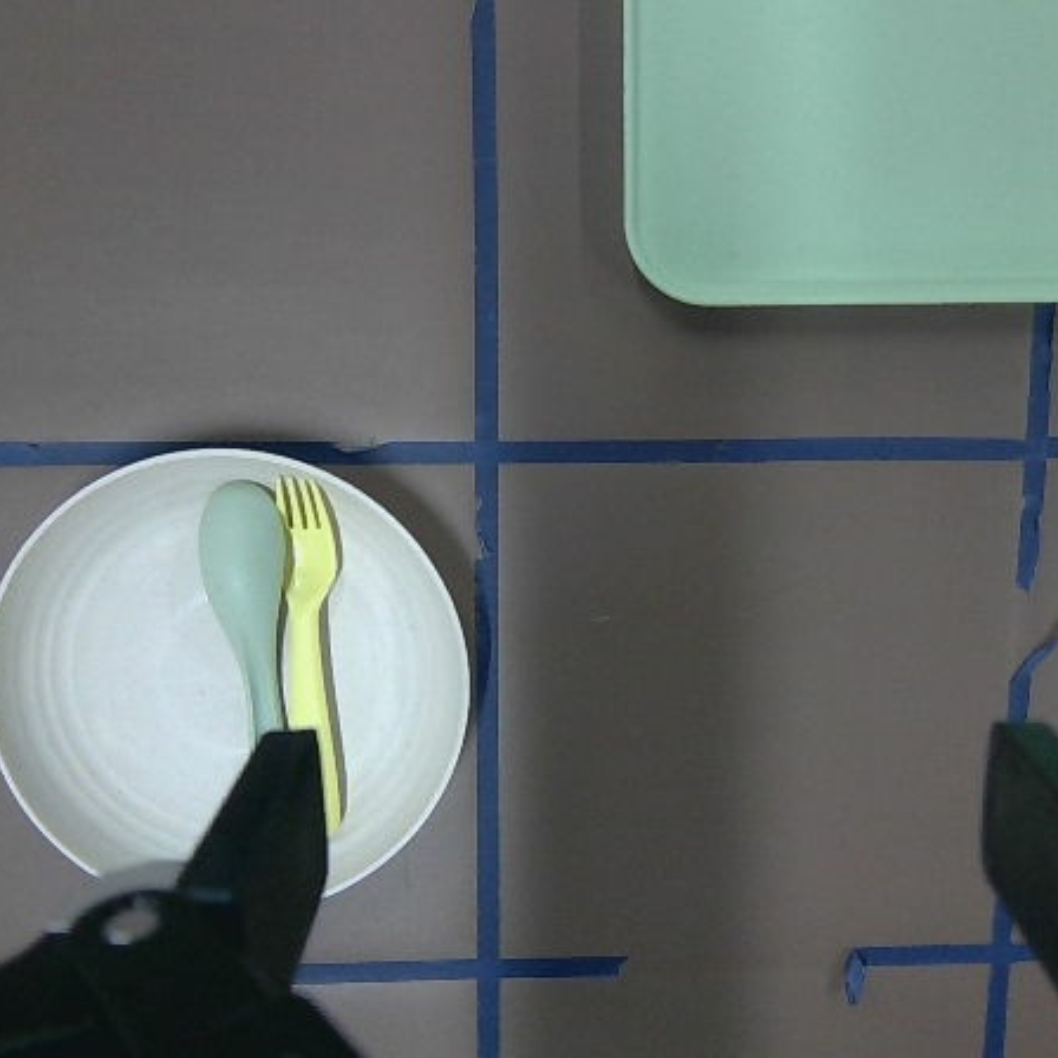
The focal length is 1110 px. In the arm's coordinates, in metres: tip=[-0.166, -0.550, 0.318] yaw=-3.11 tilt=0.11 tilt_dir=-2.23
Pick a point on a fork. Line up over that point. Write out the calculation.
Fork: pixel (303, 501)
Spot straight below the gripper: (562, 489)
Error right in the picture: about -0.108 m
Error up in the picture: about -0.001 m
Picture right, in the arm's axes = (cos(yaw), sin(yaw)) = (cos(-3.11), sin(-3.11)) = (-1.000, -0.032)
Picture up, in the arm's axes = (-sin(yaw), cos(yaw)) = (0.032, -1.000)
Move = error right * picture right + error up * picture up = -0.108 * (-1.000, -0.032) + (-0.001) * (0.032, -1.000) = (0.108, 0.004) m
New position = tip + move = (-0.166, -0.550) + (0.108, 0.004) = (-0.058, -0.546) m
Distance to move = sqrt(0.108^2 + 0.004^2) = 0.108 m
Lined up before moving (within 0.02 m)? 0.108 >= 0.02, so no
